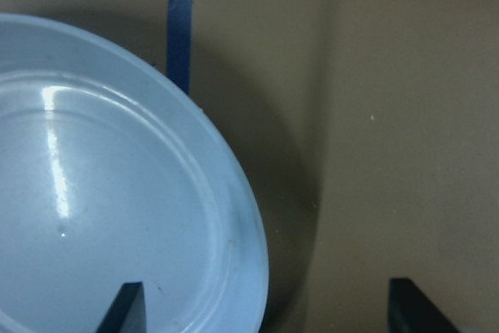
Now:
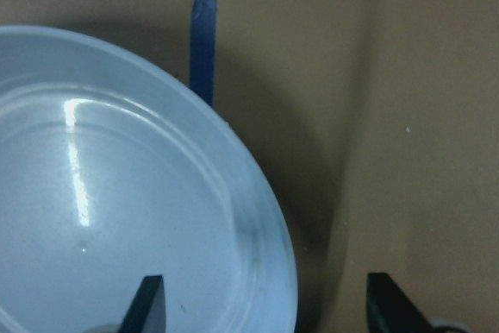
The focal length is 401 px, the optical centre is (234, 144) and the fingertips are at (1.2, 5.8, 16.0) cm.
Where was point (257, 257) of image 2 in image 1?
[231, 239]
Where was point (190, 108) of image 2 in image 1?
[166, 95]
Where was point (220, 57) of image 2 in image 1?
[195, 47]
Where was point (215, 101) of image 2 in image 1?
[191, 88]
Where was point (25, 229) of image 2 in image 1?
[4, 214]
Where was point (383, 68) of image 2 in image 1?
[348, 59]
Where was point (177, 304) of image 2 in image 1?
[155, 286]
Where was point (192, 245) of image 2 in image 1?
[169, 228]
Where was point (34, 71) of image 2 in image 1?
[14, 58]
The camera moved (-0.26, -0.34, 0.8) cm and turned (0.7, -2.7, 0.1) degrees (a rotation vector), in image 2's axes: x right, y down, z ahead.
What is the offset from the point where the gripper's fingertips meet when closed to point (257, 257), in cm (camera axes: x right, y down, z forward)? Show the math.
Match in image 1: (231, 239)
Lens distortion: small
With the camera's turn undone = (231, 239) rotated by (-0.7, 2.7, -0.1) degrees = (250, 244)
Parallax in y = 244 - 257 = -13 px
Pixels from centre = 244 - 144 = 100 px
Depth = (focal length * move down - pixels from centre * move ahead) / parallax = (401 * (-0.34) - 100 * 0.8) / (-13) = (-136.34 - 80) / (-13) = -216.34 / (-13) = 16.6 cm
Right of the camera = (x - centre x) * depth / focal length = (257 - 234) * 16.6 / 401 = 1.0 cm
Down from the camera = (y - centre y) * depth / focal length = (257 - 144) * 16.6 / 401 = 4.7 cm
Offset = (right, down, depth) - fingertips = (1.0, 4.7, 16.6) - (1.2, 5.8, 16.0) = (-0.2, -1.1, 0.6) cm
Would closing now pinch that exact spot? maybe
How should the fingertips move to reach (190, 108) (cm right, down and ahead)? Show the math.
Match in image 1: (166, 95)
Lens distortion: small
With the camera's turn undone = (166, 95) rotated by (-0.7, 2.7, -0.1) degrees = (185, 100)
Parallax in y = 100 - 108 = -8 px, too small to triangulate
Depth: about 15.5 cm
Right of the camera = (x - centre x) * depth / focal length = (190 - 234) * 15.5 / 401 = -1.7 cm
Down from the camera = (y - centre y) * depth / focal length = (108 - 144) * 15.5 / 401 = -1.4 cm
Offset = (right, down, depth) - fingertips = (-1.7, -1.4, 15.5) - (1.2, 5.8, 16.0) = (-2.9, -7.2, -0.5) cm
Would closing now pinch that exact spot? no
